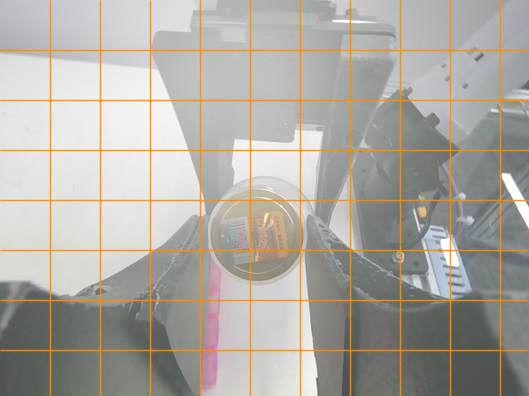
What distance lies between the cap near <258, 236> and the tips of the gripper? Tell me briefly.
Measured from the fingertips, the cap near <258, 236> is 1.1 centimeters away.
